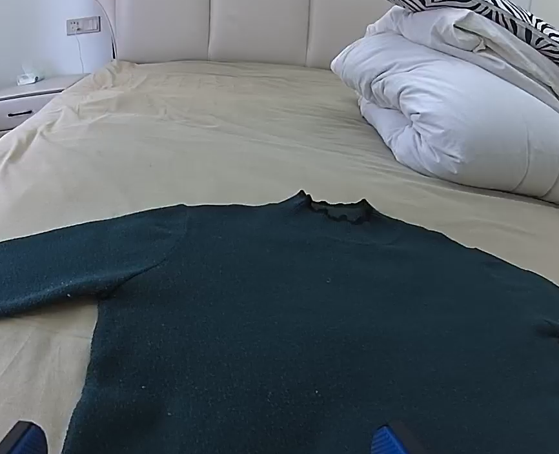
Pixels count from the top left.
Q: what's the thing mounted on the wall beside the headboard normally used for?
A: It's a wall socket, used for plugging in electrical devices.
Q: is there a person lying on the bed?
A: No, nobody is lying on the bed.
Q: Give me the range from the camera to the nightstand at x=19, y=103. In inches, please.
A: Around 55 inches
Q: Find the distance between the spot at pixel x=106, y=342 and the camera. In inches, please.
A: Around 10 inches
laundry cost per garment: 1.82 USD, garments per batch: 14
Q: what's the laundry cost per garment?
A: The laundry cost is 1.82 USD per garment.
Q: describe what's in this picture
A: A dark green long-sleeved top is laid out on a bed with a beige sheet, with a bundled white duvet behind it and a nightstand off to the left.
